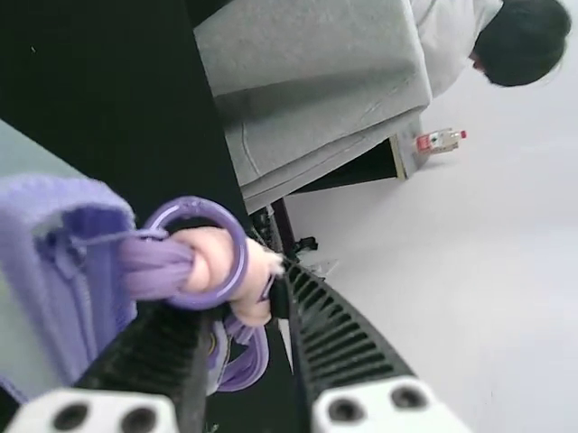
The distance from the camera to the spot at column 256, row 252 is 124 mm.
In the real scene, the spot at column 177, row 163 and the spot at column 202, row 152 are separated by 50 mm, point to point.
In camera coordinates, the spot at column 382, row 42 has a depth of 598 mm.
